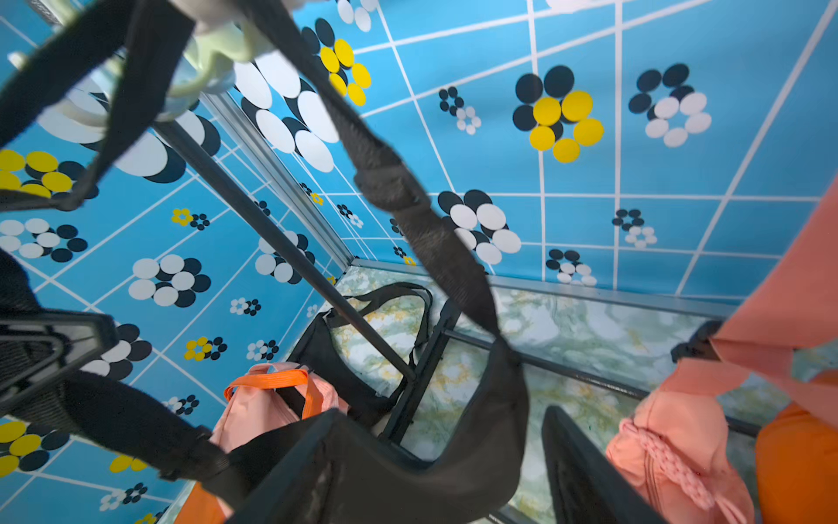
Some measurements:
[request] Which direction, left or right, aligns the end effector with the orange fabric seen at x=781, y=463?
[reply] right
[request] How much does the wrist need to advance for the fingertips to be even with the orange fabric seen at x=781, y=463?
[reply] 3.0 inches
